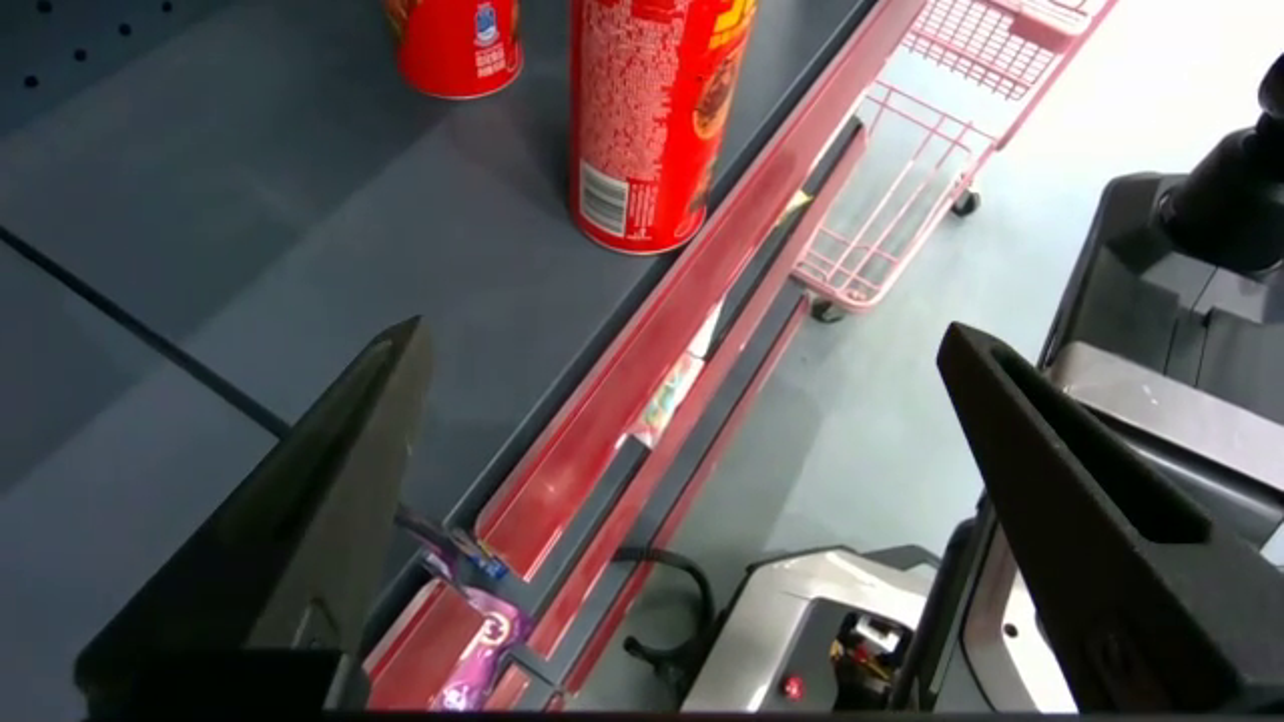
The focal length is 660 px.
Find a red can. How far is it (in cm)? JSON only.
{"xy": [657, 49], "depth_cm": 22.6}
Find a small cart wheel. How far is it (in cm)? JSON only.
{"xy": [966, 207], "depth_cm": 164.8}
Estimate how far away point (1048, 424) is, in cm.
10.1
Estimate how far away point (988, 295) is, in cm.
153.4
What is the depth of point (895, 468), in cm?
132.6
